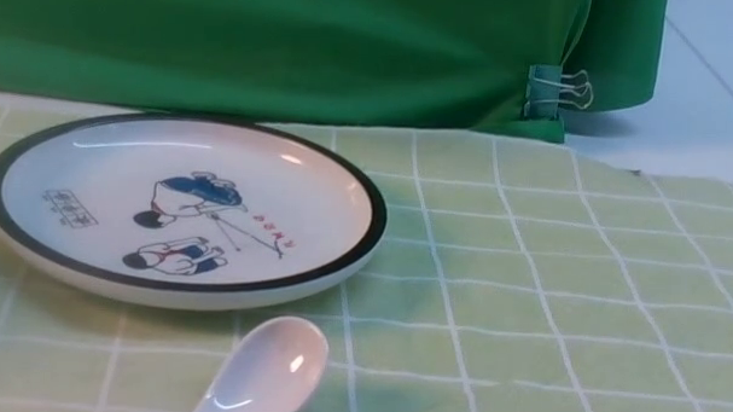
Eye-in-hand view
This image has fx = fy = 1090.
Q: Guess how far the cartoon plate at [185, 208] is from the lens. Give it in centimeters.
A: 54 cm.
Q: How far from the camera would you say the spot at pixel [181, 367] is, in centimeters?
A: 42 cm.
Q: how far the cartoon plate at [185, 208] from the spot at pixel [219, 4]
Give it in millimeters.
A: 179 mm.
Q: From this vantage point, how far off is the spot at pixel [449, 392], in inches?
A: 17 in.
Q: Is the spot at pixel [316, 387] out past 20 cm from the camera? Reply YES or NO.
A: YES.
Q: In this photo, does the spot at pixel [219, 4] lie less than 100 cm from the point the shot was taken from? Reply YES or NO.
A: YES.
